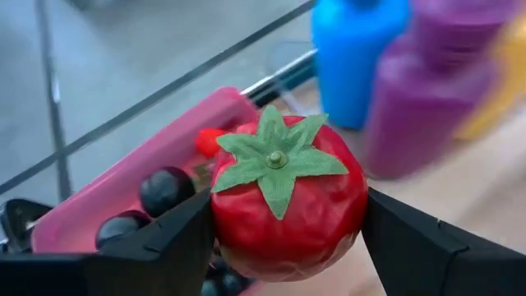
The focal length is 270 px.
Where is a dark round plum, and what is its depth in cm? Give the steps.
Position in the image: (167, 187)
Edges: (141, 204), (187, 175)
Apparent size = sqrt((187 - 141)**2 + (204 - 175)**2) = 54 px
Physical size ~ 5.4 cm
Distance = focal length * physical size / apparent size = 270 * 5.4 / 54 = 27.0 cm
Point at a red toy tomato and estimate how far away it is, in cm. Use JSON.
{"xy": [285, 238], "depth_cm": 7.9}
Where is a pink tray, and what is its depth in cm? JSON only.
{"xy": [66, 228], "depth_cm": 28.2}
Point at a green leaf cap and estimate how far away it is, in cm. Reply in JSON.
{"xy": [276, 155], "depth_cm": 8.8}
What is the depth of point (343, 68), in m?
0.227
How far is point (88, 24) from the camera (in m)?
2.185
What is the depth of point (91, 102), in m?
1.737
